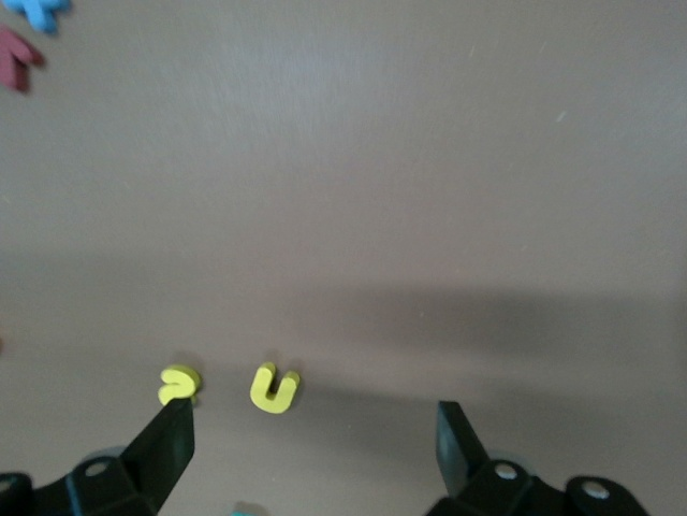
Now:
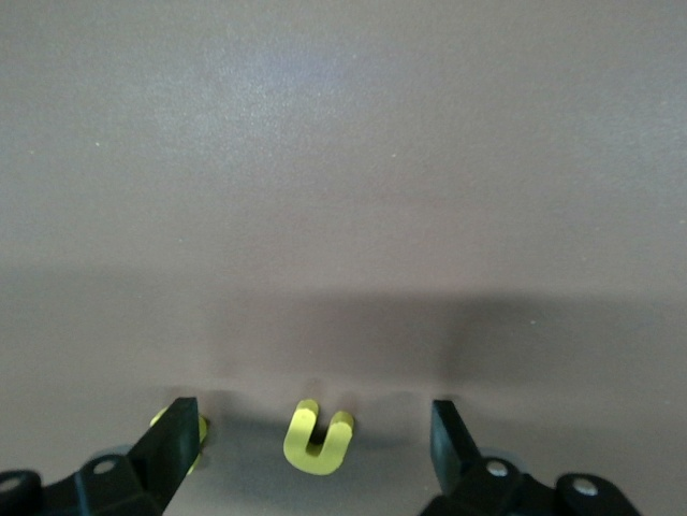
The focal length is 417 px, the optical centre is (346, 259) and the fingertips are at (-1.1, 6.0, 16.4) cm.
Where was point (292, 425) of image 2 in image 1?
[256, 379]
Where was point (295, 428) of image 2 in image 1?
[259, 381]
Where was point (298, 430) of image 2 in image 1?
[261, 382]
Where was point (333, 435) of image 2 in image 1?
[284, 386]
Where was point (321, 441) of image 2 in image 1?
[277, 390]
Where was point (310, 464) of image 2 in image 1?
[268, 406]
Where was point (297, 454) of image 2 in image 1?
[260, 398]
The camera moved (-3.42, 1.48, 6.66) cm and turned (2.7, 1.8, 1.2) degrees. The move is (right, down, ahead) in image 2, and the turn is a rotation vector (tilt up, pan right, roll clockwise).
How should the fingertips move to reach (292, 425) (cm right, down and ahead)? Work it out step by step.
Match in image 1: (256, 379)
Lens distortion: small
Corrected for the turn = (256, 379) rotated by (-2.7, -1.8, -1.2) degrees = (244, 404)
Parallax in x = 244 - 292 = -48 px
Pixels from centre = 244 - 346 = -102 px
Depth = (focal length * move right - pixels from centre * move ahead) / parallax = (417 * (-3.42) - (-102) * 6.66) / (-48) = (-1426.14 - (-679.32)) / (-48) = -746.82 / (-48) = 15.6 cm
Right of the camera = (x - centre x) * depth / focal length = (292 - 346) * 15.6 / 417 = -2.0 cm
Down from the camera = (y - centre y) * depth / focal length = (425 - 259) * 15.6 / 417 = 6.2 cm
From the fingertips = (right, down, depth) - fingertips = (-2.0, 6.2, 15.6) - (-1.1, 6.0, 16.4) = (-0.9, 0.2, -0.8) cm
Between the fingers? yes
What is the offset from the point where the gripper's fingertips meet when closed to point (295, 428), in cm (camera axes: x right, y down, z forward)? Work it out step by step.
Match in image 1: (259, 381)
Lens distortion: small
Corrected for the turn = (259, 381) rotated by (-2.7, -1.8, -1.2) degrees = (247, 406)
Parallax in x = 247 - 295 = -48 px
Pixels from centre = 247 - 346 = -99 px
Depth = (focal length * move right - pixels from centre * move ahead) / parallax = (417 * (-3.42) - (-99) * 6.66) / (-48) = (-1426.14 - (-659.34)) / (-48) = -766.8 / (-48) = 16.0 cm
Right of the camera = (x - centre x) * depth / focal length = (295 - 346) * 16.0 / 417 = -2.0 cm
Down from the camera = (y - centre y) * depth / focal length = (428 - 259) * 16.0 / 417 = 6.5 cm
From the fingertips = (right, down, depth) - fingertips = (-2.0, 6.5, 16.0) - (-1.1, 6.0, 16.4) = (-0.9, 0.5, -0.4) cm
Between the fingers? yes
